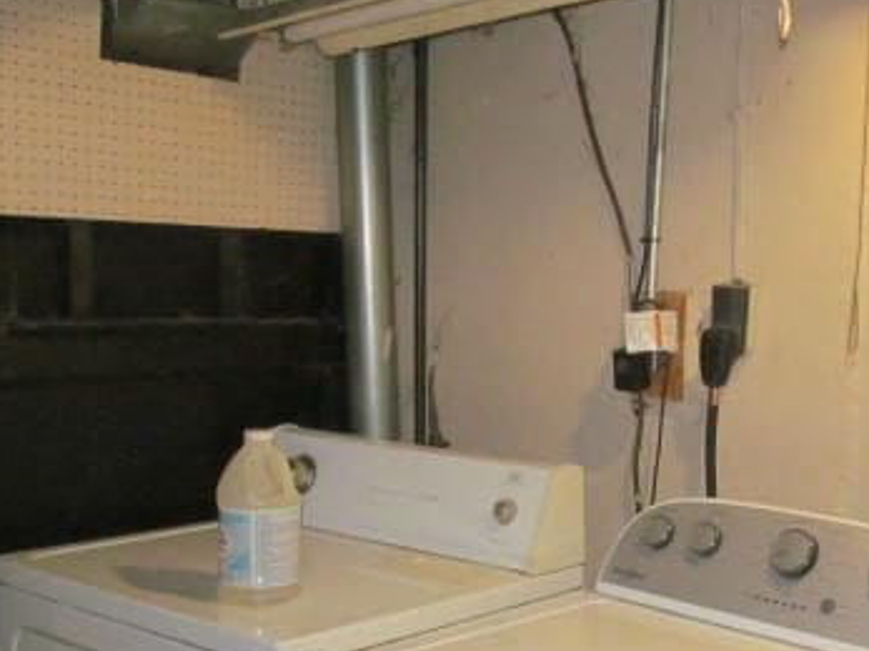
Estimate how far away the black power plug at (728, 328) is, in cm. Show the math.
Edge pixels: (729, 280), (719, 389)
Real size ≈ 18.2 cm
Size in pixels = √((729 - 719)² + (389 - 280)²) = 109 px
Focal length ≈ 1160 px
Depth = focal length · real size / size in pixels = 1160 · 18.2 / 109 = 193.7 cm
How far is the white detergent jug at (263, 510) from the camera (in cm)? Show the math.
Edge pixels: (258, 428), (257, 593)
Real size ≈ 23.4 cm
Size in pixels = √((258 - 257)² + (593 - 428)²) = 165 px
Depth = focal length · real size / size in pixels = 1160 · 23.4 / 165 = 164.5 cm
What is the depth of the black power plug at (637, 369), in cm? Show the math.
Edge pixels: (612, 360), (669, 360)
Real size ≈ 10.1 cm
Size in pixels = 669 - 612 = 57 px
Depth = focal length · real size / size in pixels = 1160 · 10.1 / 57 = 205.5 cm
